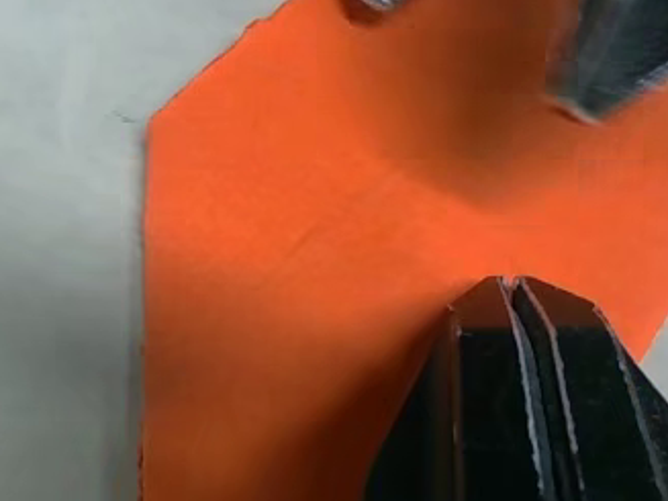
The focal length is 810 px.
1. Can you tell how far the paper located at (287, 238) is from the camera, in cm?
10.1
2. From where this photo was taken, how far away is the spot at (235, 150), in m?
0.106
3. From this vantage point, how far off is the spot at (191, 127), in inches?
4.2
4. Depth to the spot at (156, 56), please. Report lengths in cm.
11.8
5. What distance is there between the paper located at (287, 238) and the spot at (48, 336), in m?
0.031
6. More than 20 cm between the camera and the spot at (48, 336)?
No.
